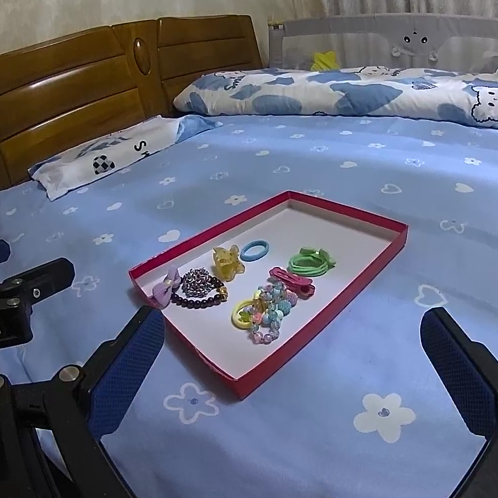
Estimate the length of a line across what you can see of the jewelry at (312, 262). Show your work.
True size ≈ 5.4 cm
Opposite edges: (289, 260), (334, 265)
Apparent size = √((334 − 289)² + (265 − 260)²) = 45 px
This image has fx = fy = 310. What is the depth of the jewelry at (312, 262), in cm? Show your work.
Depth = focal length × true size ÷ apparent size = 310 × 5.4 ÷ 45 = 37.2 cm
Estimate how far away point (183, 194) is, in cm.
61.7
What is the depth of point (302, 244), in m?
0.408
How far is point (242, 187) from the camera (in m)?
0.612
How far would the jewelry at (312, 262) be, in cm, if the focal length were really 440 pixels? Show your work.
Depth = focal length × true size ÷ apparent size = 440 × 5.4 ÷ 45 = 52.8 cm
